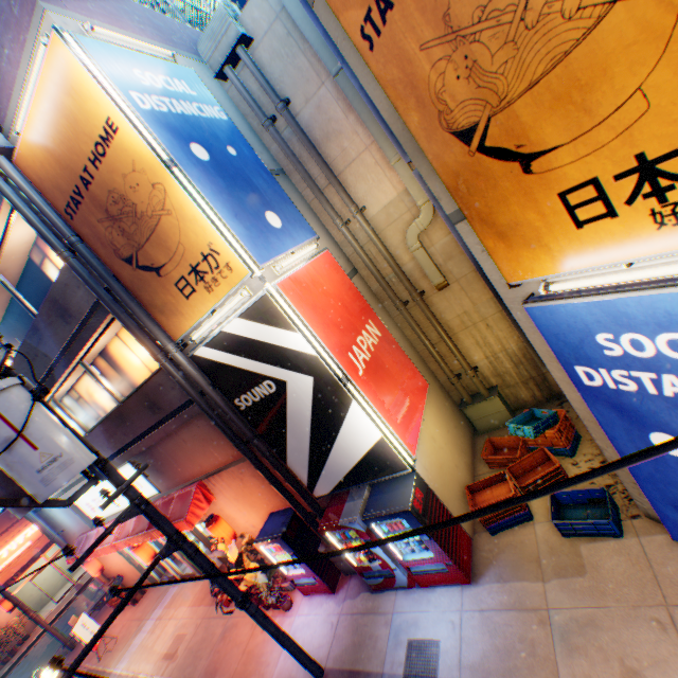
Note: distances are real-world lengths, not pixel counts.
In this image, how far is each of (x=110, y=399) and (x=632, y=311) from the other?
1322 cm

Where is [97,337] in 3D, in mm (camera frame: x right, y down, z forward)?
(-6010, -40, 8453)

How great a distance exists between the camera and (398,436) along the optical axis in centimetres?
664

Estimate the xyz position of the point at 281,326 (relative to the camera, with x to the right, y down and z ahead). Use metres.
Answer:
(-1.01, -0.21, 5.95)

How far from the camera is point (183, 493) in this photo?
9773 millimetres

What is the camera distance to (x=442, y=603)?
6430 mm

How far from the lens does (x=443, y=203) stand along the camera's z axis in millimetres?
4355

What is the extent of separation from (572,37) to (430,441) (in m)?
6.97

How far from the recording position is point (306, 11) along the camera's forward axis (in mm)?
5336

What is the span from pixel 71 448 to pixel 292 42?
28.2 ft

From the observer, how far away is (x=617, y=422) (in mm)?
4215

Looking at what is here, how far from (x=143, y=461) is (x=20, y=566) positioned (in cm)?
2002

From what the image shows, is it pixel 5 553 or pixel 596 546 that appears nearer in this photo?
pixel 596 546

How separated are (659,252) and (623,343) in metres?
1.12

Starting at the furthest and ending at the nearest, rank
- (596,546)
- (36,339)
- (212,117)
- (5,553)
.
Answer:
(5,553)
(36,339)
(212,117)
(596,546)

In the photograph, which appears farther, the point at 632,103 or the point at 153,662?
the point at 153,662

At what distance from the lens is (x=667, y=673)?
13.3 feet

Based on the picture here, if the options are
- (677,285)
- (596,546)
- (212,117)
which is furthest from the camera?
(212,117)

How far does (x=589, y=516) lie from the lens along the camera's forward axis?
599cm

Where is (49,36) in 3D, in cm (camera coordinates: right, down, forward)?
(-436, -455, 510)

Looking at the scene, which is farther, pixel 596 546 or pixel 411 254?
pixel 411 254

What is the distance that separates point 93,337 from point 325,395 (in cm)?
612

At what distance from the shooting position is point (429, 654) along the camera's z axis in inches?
231
